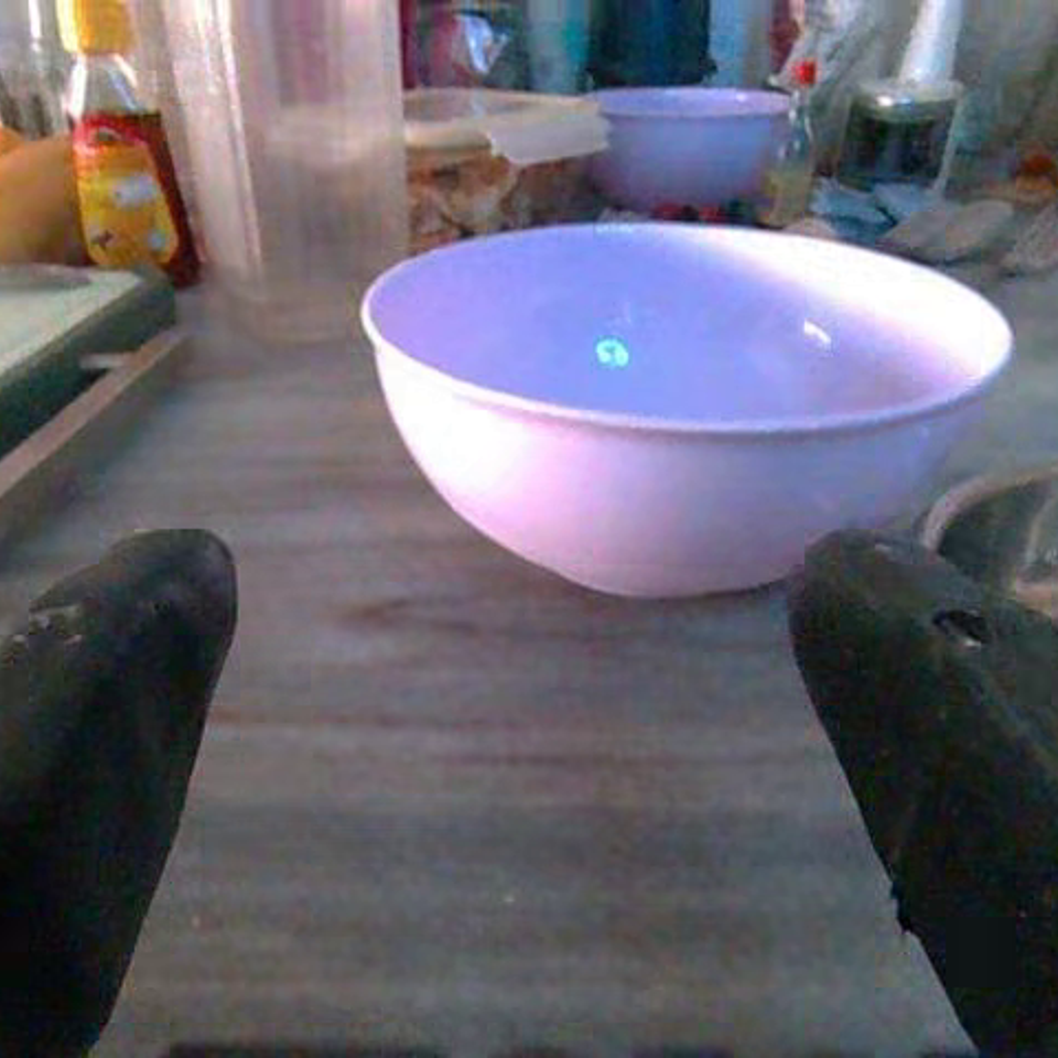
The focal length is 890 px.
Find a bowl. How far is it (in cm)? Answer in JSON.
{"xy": [684, 395], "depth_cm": 25.0}
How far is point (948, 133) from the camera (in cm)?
52.4
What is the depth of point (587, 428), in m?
0.150
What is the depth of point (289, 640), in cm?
19.7
